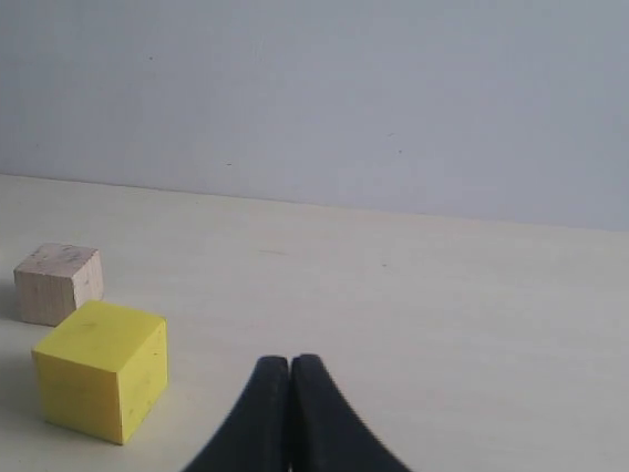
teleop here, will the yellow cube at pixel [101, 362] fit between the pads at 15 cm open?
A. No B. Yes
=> B.
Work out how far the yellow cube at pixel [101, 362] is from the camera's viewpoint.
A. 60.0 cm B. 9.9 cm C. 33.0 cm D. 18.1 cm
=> C.
